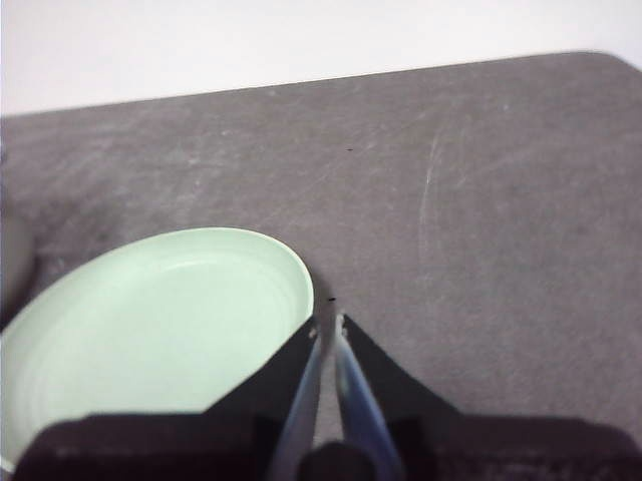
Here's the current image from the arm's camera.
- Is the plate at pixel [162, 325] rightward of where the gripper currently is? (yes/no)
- no
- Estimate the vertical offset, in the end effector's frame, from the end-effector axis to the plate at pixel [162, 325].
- down by 9.3 cm
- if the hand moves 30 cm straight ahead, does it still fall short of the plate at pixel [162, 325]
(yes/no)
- no
